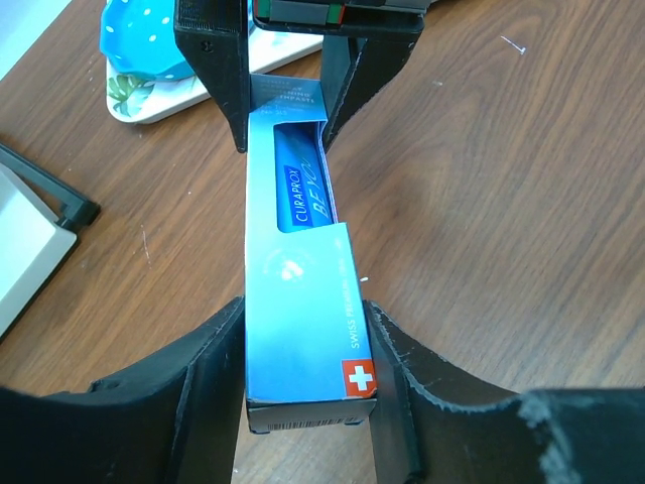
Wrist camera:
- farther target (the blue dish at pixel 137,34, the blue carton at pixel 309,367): the blue dish
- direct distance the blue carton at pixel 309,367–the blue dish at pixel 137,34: 17.2 in
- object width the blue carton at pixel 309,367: 1.4 in
